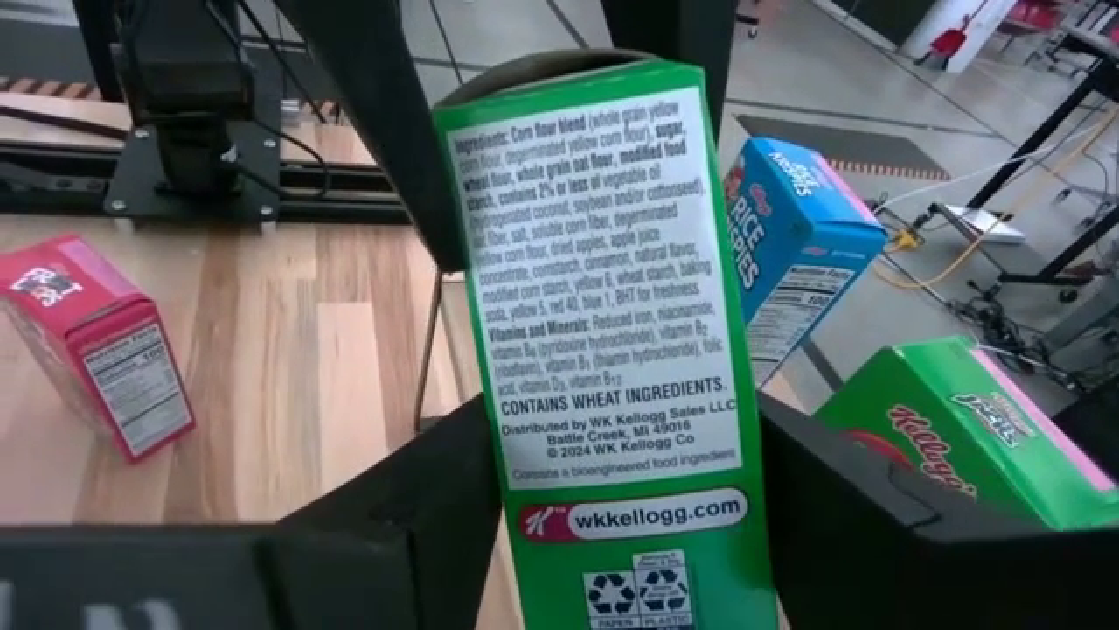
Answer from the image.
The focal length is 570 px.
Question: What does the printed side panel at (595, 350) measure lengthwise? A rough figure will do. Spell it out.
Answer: Fifty-six millimetres.

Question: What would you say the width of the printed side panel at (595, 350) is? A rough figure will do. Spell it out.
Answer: Thirty-six millimetres.

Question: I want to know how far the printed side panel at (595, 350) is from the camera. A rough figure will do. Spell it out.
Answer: Eighty-four millimetres.

